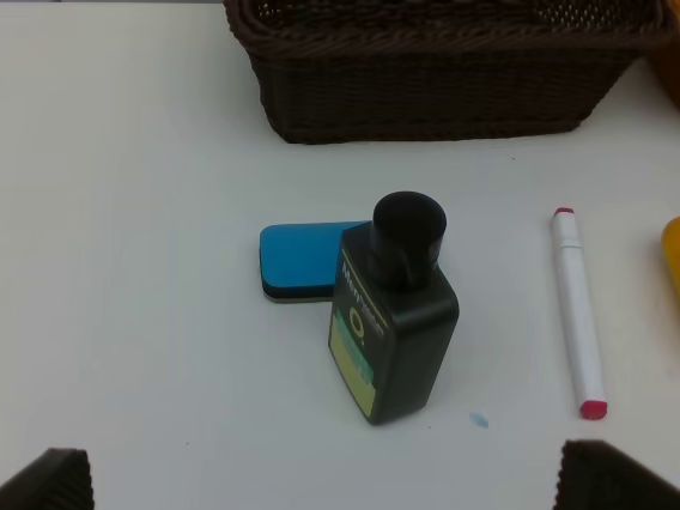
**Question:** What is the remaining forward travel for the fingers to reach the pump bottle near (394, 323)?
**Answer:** 18.8 centimeters

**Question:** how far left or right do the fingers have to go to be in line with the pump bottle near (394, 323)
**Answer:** right by 3.8 centimeters

